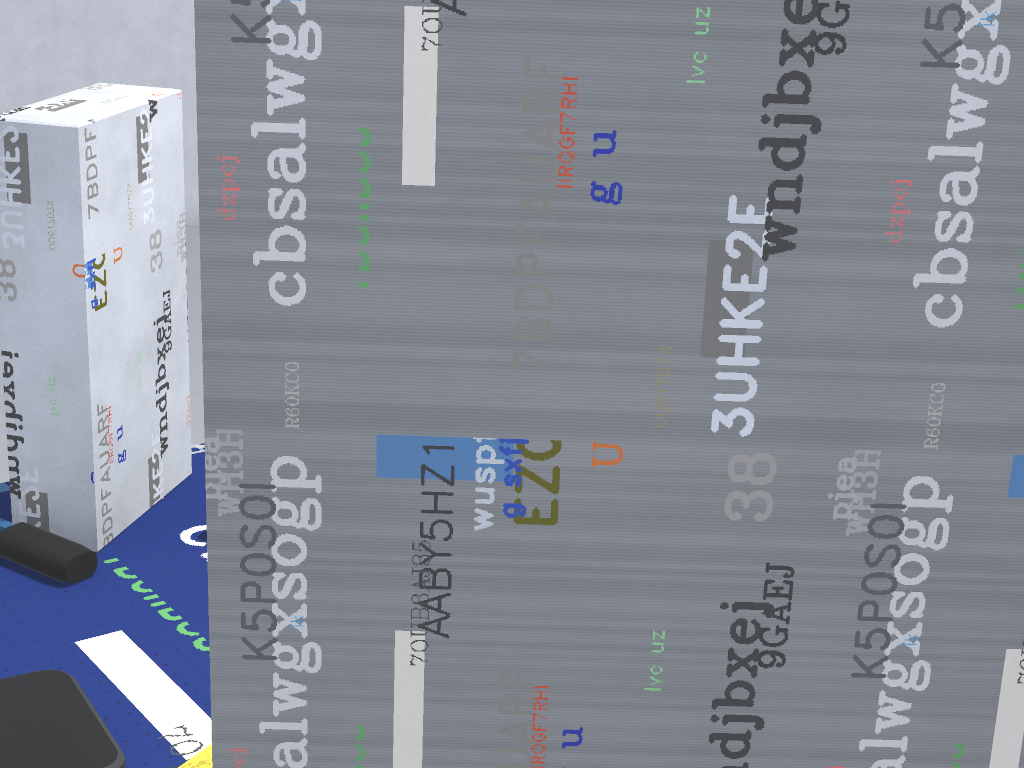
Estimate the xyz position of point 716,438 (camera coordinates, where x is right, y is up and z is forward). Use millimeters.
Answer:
(35, -9, 292)

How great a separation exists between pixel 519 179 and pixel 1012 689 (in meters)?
0.128

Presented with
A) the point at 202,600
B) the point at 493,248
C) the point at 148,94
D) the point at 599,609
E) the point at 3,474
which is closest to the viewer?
the point at 493,248

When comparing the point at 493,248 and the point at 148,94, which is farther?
the point at 148,94

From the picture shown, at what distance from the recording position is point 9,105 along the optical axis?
402.6cm

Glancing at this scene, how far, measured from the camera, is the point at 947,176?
0.277 meters

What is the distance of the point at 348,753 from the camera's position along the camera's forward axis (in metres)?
0.311

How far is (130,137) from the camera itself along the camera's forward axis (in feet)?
2.227

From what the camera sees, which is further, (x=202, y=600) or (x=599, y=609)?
(x=202, y=600)

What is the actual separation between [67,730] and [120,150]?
23.6 centimetres

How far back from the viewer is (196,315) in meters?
3.407

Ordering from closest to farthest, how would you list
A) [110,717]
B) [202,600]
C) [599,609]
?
[599,609] → [110,717] → [202,600]

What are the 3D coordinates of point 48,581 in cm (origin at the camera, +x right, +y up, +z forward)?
(-17.9, -7.6, 66.8)

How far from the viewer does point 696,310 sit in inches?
11.19

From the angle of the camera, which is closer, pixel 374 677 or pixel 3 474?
pixel 374 677

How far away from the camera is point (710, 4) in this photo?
0.268 metres

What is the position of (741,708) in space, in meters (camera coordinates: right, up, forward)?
(0.041, -0.058, 0.309)

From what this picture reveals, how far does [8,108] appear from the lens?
4.029 meters

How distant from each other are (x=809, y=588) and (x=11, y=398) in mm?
456

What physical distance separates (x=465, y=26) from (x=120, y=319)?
0.446 m

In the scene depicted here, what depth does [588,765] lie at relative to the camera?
312 millimetres

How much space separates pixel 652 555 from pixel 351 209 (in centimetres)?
7.9
